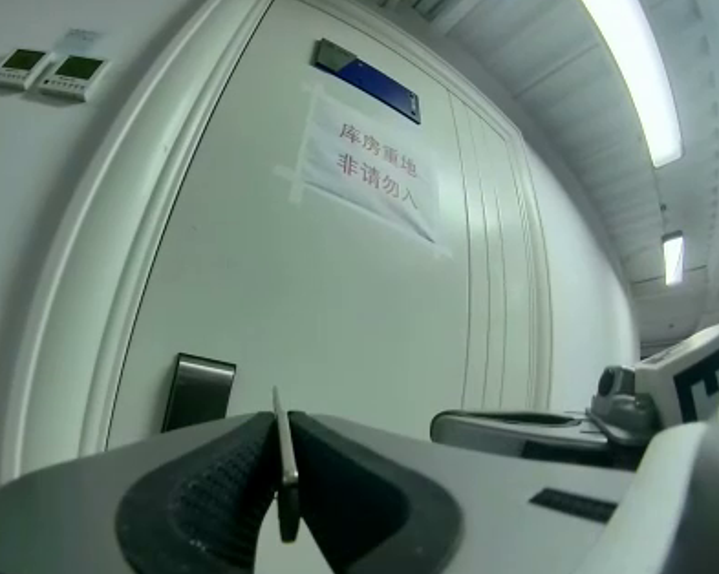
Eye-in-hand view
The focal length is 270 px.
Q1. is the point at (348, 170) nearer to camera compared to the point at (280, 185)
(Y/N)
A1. N

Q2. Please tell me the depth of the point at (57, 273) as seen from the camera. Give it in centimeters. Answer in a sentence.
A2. That's 16.8 centimetres.

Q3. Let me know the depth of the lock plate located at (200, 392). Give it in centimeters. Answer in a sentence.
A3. Its depth is about 25.8 centimetres.

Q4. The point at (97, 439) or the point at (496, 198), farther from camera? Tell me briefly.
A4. The point at (496, 198), I'd say.

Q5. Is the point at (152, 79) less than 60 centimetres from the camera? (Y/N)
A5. Y

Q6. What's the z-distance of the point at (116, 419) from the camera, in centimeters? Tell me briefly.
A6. Looks like 20.2 centimetres.

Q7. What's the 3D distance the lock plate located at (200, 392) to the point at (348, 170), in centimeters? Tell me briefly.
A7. Best guess: 40.4 centimetres.

